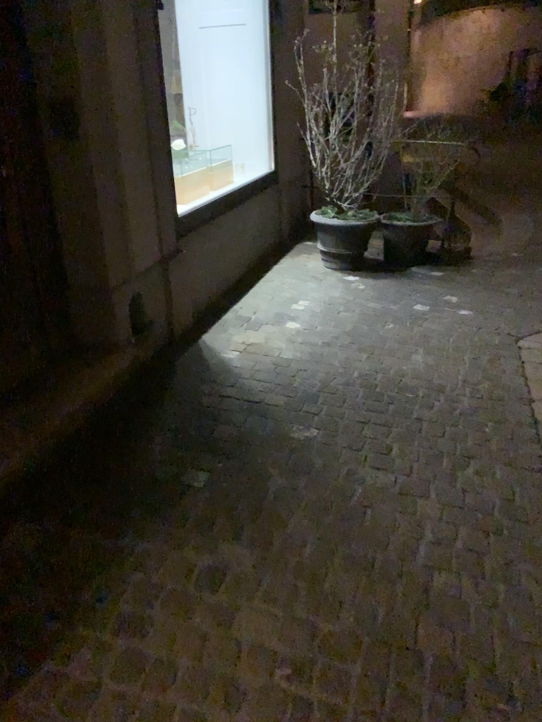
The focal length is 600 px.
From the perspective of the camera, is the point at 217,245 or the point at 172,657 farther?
the point at 217,245

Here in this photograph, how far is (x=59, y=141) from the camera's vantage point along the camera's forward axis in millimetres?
2545

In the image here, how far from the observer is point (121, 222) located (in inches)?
109

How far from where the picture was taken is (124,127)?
2.76 m

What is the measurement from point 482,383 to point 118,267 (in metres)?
1.87

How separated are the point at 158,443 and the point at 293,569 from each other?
0.86 metres

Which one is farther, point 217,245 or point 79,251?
point 217,245

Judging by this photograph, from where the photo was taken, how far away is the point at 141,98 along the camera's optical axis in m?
2.88

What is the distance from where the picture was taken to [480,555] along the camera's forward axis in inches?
74.2

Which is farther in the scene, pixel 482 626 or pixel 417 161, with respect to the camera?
pixel 417 161

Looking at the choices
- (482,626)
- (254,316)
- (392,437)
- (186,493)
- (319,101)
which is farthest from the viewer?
(319,101)

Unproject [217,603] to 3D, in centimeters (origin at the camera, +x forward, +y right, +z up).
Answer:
(167, -15, -70)

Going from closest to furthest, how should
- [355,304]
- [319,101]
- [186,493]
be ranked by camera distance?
[186,493]
[355,304]
[319,101]

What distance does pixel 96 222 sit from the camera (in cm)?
267

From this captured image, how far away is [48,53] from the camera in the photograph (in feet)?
7.87

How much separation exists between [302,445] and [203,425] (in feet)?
1.44

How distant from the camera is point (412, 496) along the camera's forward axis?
2.14 meters

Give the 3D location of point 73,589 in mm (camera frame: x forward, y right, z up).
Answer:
(1715, -565, -680)

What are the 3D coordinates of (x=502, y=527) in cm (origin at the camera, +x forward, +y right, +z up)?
(201, 78, -59)

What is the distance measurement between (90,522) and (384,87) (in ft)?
11.7

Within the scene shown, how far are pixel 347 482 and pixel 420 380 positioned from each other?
976 millimetres

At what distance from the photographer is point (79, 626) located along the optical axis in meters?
1.60

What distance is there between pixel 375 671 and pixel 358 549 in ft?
1.40
